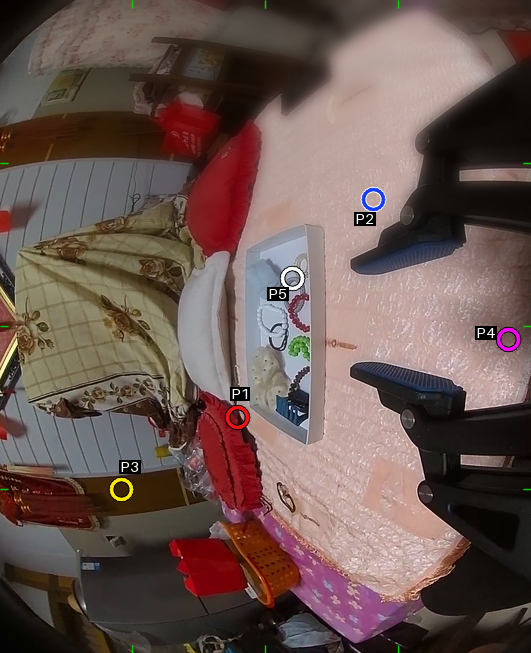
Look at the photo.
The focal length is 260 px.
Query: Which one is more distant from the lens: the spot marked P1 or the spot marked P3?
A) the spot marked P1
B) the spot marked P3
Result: B)
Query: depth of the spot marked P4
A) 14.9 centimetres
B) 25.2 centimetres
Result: A)
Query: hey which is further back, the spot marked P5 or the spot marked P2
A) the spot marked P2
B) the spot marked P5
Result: B)
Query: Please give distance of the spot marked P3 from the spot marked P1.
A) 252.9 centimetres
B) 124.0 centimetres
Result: B)
